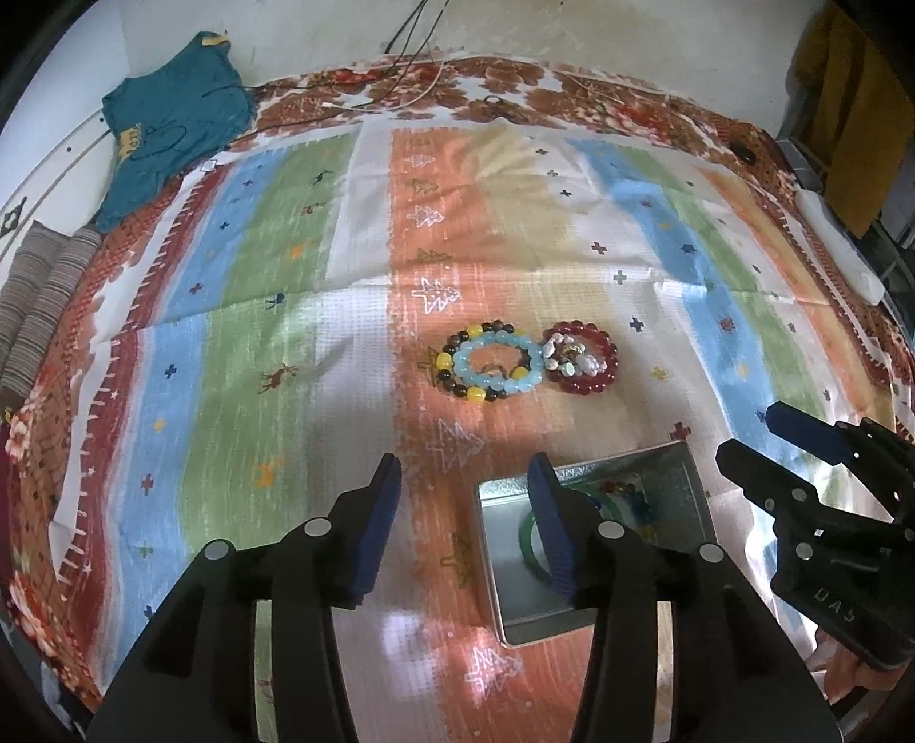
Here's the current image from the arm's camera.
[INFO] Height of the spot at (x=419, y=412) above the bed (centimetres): 0.0
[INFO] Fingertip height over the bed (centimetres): 10.5
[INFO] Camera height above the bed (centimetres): 23.6
